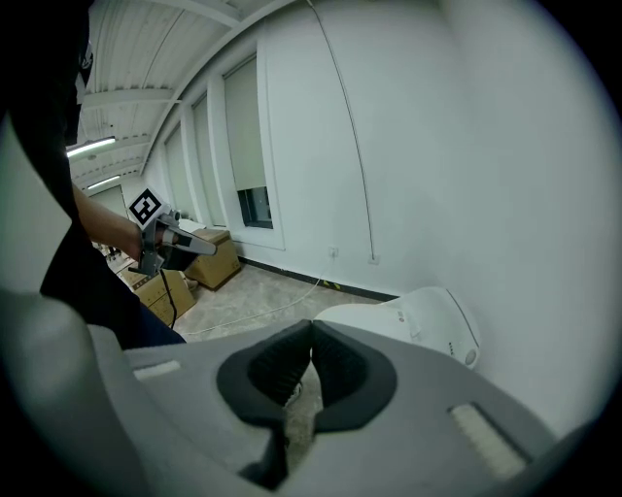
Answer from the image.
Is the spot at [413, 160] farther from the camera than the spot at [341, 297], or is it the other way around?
The spot at [341, 297].
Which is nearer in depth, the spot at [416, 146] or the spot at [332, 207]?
The spot at [416, 146].
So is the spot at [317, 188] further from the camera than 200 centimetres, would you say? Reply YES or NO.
NO.
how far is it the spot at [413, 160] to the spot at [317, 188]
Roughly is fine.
Approximately 70 centimetres.
